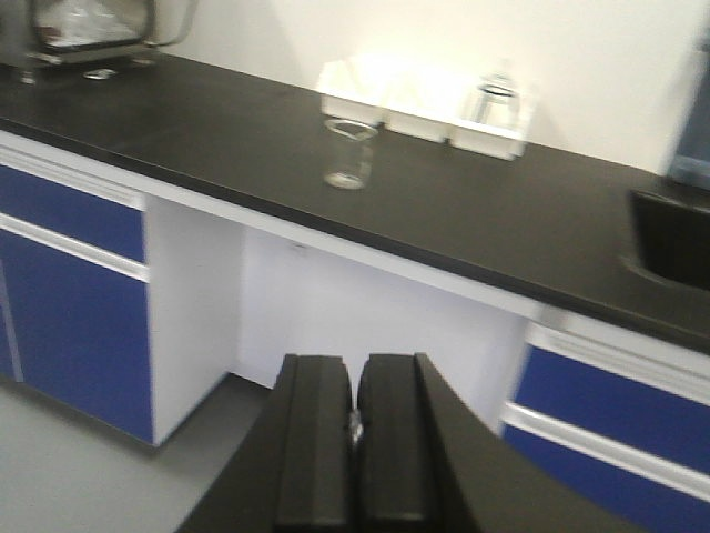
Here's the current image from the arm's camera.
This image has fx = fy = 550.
**Point to a dark sink, then give the depth in centimeters.**
(671,238), 114 cm

**I'm checking: the surface at (691,408) further than 60 cm from the camera? Yes or no?**
yes

